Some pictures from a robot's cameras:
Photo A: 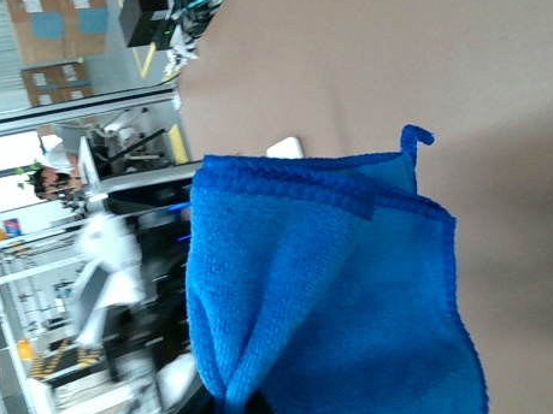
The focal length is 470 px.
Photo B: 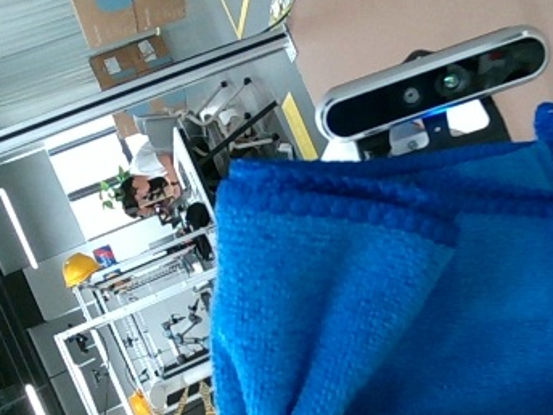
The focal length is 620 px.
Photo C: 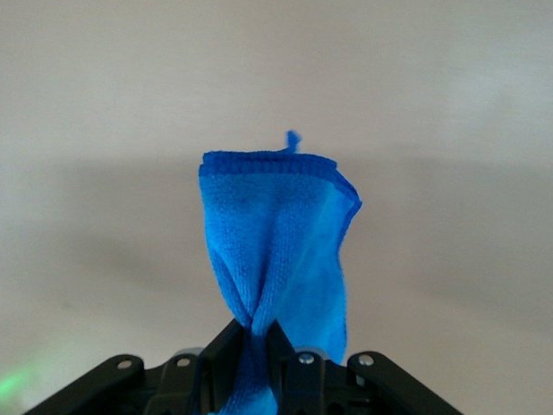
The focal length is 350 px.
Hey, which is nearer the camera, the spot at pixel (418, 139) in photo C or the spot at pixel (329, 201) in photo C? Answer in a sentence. When the spot at pixel (418, 139) in photo C and the spot at pixel (329, 201) in photo C are compared by distance to the camera, the closer is the spot at pixel (329, 201) in photo C.
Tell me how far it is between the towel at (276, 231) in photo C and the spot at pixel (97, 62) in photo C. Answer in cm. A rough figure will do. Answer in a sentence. Going straight from the towel at (276, 231) in photo C to the spot at pixel (97, 62) in photo C covers 47 centimeters.
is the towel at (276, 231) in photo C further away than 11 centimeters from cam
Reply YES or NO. YES.
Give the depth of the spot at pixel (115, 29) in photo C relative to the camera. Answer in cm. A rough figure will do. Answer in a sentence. The camera depth at the spot at pixel (115, 29) in photo C is 46 centimeters.
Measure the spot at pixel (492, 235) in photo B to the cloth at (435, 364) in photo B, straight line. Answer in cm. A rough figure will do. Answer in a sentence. Between the spot at pixel (492, 235) in photo B and the cloth at (435, 364) in photo B, the distance is 4 centimeters.
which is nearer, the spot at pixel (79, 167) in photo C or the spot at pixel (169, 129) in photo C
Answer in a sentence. Looking at the spot at pixel (79, 167) in photo C and the spot at pixel (169, 129) in photo C, the camera sits closer to the spot at pixel (169, 129) in photo C.
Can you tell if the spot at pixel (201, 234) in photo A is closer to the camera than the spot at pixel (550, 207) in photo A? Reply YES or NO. YES.
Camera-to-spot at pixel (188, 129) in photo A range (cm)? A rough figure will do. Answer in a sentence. From the lens, the spot at pixel (188, 129) in photo A is about 137 centimeters away.
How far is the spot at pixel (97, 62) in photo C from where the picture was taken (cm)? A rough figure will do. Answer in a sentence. Relative to the camera, the spot at pixel (97, 62) in photo C sits at a depth of 48 centimeters.
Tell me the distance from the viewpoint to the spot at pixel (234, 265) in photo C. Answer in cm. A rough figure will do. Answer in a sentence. The spot at pixel (234, 265) in photo C appears at a camera distance of 14 centimeters.
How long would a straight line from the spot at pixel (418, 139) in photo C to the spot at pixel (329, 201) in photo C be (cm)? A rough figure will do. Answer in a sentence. As the crow flies, the spot at pixel (418, 139) in photo C to the spot at pixel (329, 201) in photo C is 24 centimeters.
